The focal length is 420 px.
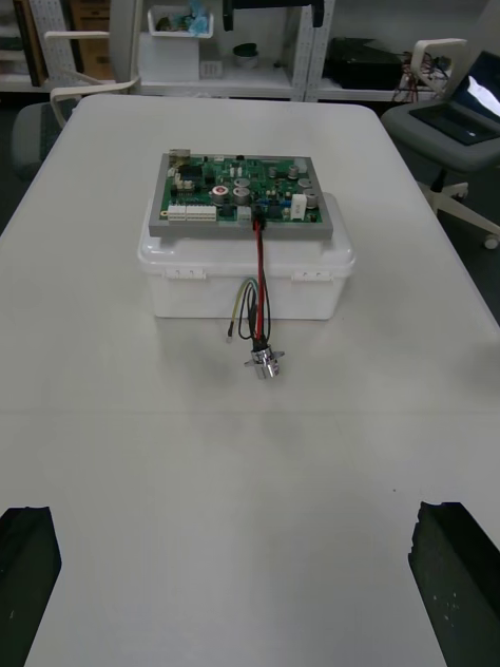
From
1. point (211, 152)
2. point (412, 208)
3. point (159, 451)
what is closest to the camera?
point (159, 451)

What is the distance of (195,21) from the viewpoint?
229.2 cm

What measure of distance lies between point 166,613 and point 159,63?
2.813 metres

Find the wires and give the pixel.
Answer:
(258, 281)

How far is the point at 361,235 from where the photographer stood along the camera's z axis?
0.691m

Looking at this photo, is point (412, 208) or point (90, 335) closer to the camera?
point (90, 335)

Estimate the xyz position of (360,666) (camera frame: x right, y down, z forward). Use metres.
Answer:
(0.084, 0.254, 0.314)

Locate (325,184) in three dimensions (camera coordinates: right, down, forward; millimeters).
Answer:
(146, -289, 799)

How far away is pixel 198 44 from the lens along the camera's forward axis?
8.134 ft

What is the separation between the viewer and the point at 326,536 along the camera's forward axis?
37.5cm

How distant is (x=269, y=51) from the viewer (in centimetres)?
274.3

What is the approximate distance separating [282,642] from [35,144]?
57.73 inches

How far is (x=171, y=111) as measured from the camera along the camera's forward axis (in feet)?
3.263

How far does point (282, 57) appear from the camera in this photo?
9.068ft

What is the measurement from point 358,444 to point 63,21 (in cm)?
271.6

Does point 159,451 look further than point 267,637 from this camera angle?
Yes

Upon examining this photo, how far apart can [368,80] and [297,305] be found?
2.723 m

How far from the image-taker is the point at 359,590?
0.347 m
